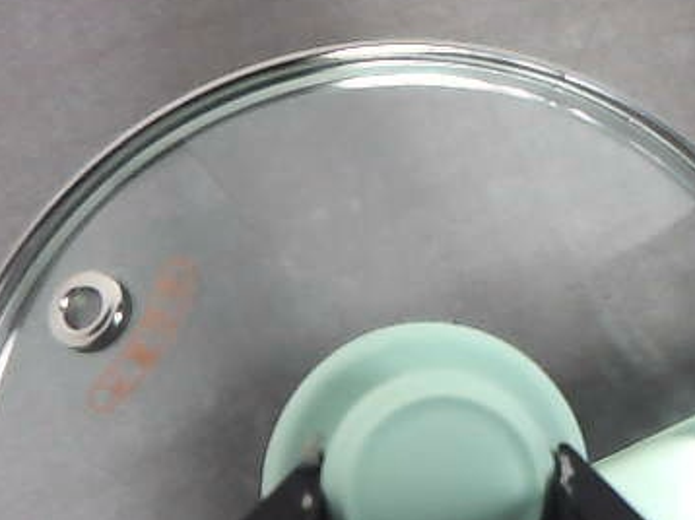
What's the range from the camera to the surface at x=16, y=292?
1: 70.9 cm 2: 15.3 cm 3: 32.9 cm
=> 2
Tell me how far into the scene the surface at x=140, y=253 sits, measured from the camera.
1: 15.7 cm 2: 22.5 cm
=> 1
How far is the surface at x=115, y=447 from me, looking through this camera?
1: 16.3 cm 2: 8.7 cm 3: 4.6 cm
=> 1
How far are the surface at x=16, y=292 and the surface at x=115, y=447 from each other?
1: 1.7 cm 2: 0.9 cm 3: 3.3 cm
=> 3
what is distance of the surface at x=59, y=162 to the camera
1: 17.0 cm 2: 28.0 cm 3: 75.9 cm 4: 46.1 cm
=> 4
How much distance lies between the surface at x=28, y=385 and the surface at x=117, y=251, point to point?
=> 2.7 cm
